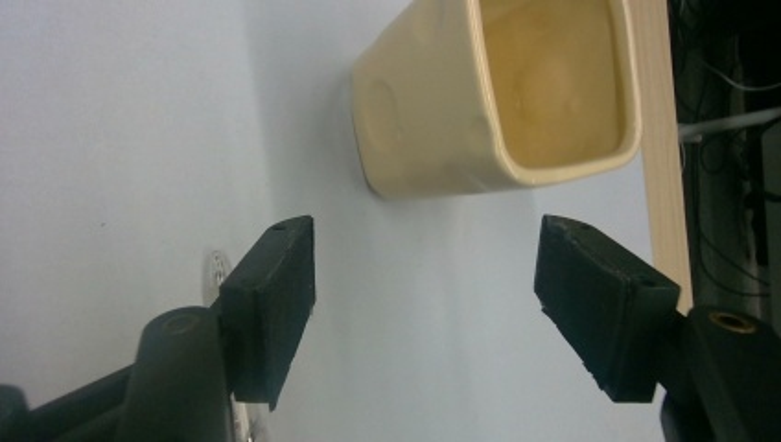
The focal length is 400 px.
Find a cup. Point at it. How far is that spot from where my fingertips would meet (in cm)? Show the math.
Where the fingertips would meet: at (421, 243), depth ≈ 11.2 cm
Cup: at (479, 102), depth ≈ 12.5 cm
Ahead = object depth − fingertip depth = 12.5 − 11.2 = 1.3 cm
Right of the fingertips ≈ 1.9 cm
Down from the fingertips ≈ -4.4 cm
Straight-line distance = √(ahead² + right² + down²) = √(1.3² + 1.9² + (-4.4)²) = 5.0 cm
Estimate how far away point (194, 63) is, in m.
0.187
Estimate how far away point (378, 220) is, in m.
0.229
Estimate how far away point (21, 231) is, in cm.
16.0
